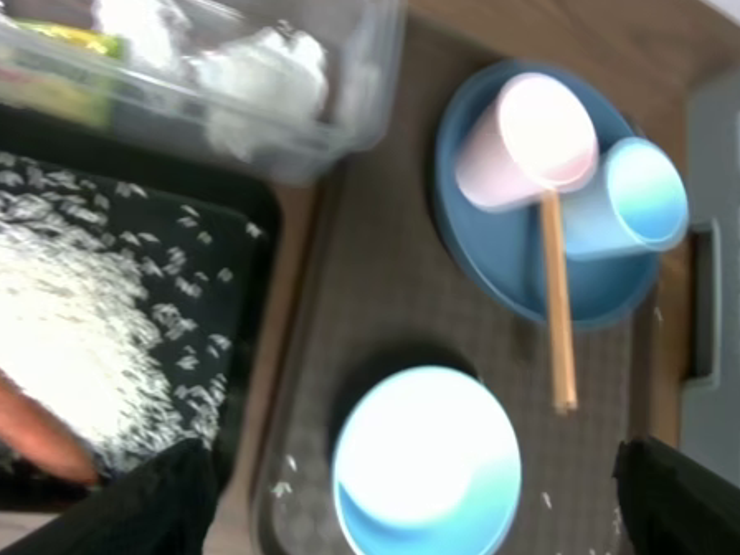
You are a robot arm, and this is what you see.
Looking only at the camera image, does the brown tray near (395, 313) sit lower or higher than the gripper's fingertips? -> The brown tray near (395, 313) is higher in the camera image.
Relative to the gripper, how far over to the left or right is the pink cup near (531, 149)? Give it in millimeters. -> Roughly 78 millimeters right for the pink cup near (531, 149).
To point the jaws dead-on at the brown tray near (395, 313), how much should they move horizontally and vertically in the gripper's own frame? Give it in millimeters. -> The alignment correction needed for the brown tray near (395, 313) in the gripper frame is 11 millimeters left and 115 millimeters down.
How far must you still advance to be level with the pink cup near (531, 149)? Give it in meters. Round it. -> 0.28 meters ahead.
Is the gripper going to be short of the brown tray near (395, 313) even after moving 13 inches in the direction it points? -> No
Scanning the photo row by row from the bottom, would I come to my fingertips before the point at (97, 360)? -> Yes.
